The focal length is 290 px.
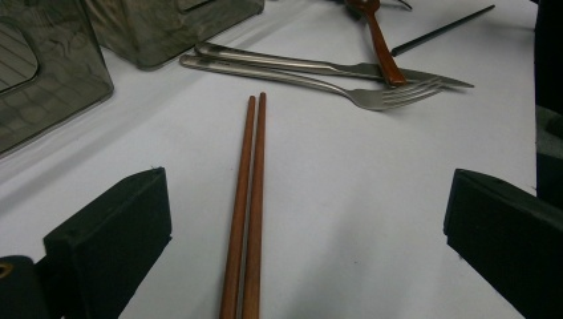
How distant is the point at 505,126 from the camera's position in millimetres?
224

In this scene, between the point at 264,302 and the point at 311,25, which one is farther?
the point at 311,25

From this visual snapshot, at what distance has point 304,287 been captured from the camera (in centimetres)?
12.8

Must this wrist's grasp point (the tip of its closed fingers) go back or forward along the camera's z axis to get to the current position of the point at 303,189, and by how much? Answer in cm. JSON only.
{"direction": "forward", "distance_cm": 4.8}

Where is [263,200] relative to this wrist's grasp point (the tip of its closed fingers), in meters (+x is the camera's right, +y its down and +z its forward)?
(-0.019, 0.014, 0.040)

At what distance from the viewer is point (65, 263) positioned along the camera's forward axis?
50 mm

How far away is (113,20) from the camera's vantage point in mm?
187

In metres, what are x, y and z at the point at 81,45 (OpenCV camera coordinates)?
(-0.108, -0.062, 0.155)

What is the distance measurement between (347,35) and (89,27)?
0.713 ft

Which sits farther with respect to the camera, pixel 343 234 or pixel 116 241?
pixel 343 234

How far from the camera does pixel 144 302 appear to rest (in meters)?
0.12

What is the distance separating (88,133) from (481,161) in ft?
0.82

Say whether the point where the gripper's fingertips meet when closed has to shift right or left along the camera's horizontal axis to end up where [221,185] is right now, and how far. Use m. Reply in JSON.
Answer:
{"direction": "left", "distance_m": 0.042}

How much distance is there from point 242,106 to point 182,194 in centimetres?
7.6

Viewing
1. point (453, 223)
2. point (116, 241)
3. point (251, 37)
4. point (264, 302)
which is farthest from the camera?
point (251, 37)

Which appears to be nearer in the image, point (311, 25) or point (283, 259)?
point (283, 259)

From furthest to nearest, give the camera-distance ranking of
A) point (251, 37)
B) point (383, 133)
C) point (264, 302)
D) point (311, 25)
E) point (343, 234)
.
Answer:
point (311, 25)
point (251, 37)
point (383, 133)
point (343, 234)
point (264, 302)

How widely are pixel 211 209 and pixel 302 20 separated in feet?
0.74

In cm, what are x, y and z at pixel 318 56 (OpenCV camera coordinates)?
(3.2, -9.0, 25.0)

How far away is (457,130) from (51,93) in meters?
0.26

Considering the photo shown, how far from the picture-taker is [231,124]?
0.609 feet

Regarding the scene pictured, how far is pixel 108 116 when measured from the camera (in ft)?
0.58

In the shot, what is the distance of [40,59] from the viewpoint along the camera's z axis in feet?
0.46

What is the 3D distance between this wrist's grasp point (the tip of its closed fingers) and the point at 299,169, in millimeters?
56

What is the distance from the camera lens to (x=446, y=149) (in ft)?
0.65

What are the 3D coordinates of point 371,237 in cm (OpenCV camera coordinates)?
(4.6, 4.0, 14.8)

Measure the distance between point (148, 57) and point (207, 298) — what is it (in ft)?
0.54
